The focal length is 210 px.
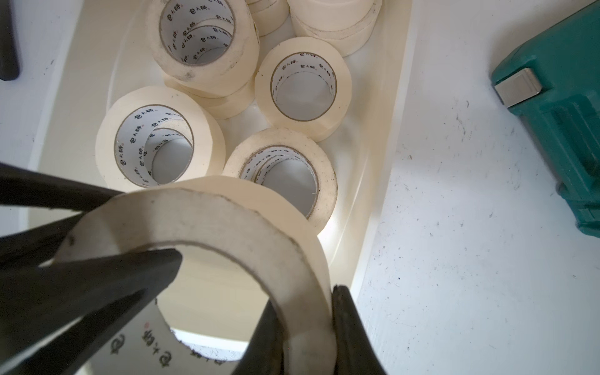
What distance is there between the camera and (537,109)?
9.86 inches

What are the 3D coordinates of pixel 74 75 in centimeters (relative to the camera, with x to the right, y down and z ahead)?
(-23.6, -10.6, 21.8)

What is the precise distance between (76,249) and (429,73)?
378 mm

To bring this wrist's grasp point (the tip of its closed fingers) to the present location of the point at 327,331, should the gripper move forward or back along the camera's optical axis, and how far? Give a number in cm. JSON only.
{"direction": "back", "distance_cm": 2.5}

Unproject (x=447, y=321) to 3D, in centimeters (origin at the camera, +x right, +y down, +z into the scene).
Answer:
(18.7, 16.4, 27.1)

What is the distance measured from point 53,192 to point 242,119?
0.228 metres

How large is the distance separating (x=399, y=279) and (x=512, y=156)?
0.723 ft

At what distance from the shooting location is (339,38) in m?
0.258

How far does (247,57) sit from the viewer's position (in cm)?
22.9

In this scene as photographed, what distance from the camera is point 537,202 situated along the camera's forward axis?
282 millimetres

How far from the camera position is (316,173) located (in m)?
0.209

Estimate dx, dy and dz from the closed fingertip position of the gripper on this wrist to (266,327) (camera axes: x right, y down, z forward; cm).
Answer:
(-1.7, -0.6, -2.3)

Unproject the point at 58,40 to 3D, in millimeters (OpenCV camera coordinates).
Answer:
(-346, -191, 298)

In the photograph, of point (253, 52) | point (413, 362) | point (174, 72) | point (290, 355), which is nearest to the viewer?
point (290, 355)

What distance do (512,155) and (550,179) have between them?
0.194 ft

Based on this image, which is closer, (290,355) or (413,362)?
(290,355)

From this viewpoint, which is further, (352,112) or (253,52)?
(352,112)

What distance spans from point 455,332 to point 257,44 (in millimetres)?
414

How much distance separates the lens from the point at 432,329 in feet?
0.886

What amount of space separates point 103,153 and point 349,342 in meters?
0.272

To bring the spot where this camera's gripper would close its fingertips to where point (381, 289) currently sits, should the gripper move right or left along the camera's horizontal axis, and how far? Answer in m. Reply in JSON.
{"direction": "right", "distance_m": 0.099}

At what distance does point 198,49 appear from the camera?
0.270 m

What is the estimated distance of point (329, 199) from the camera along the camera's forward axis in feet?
0.682

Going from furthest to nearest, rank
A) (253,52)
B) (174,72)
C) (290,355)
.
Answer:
(253,52)
(174,72)
(290,355)

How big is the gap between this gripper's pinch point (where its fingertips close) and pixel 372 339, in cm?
23.6

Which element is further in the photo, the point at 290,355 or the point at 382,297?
the point at 382,297

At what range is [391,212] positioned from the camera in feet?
0.921
